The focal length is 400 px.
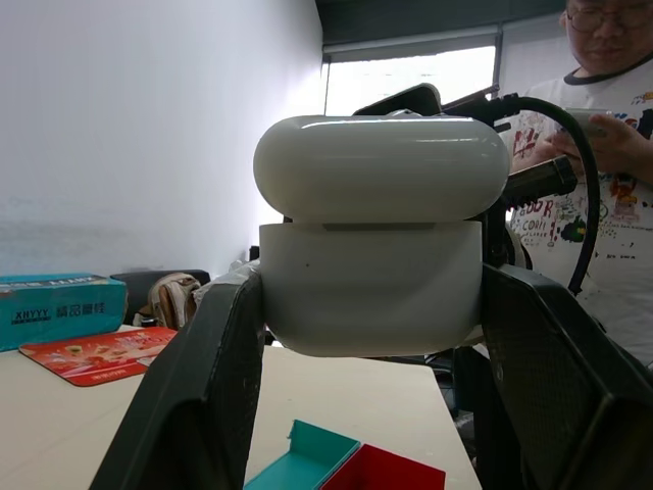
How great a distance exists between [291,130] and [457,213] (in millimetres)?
39

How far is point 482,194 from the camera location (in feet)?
0.271

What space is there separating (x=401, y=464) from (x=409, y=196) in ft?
1.099

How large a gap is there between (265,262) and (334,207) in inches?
0.89

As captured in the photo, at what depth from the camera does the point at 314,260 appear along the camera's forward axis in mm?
91

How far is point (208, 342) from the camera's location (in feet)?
0.213

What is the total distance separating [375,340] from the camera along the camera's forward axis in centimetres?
9.1

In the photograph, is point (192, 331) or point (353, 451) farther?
point (353, 451)

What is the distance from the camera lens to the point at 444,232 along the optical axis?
0.090 m

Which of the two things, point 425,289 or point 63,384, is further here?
point 63,384

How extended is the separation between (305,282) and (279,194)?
21mm

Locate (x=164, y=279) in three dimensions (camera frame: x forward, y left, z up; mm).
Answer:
(1149, 461, -90)

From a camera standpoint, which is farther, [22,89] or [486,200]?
[22,89]

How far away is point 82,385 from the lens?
54.0cm

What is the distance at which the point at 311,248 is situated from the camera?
91 millimetres

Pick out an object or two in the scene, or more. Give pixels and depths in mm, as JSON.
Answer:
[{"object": "white case", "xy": [369, 276], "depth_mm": 90}]

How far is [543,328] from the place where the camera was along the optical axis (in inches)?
2.70

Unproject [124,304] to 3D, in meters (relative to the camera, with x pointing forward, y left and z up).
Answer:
(0.850, 0.427, -0.121)
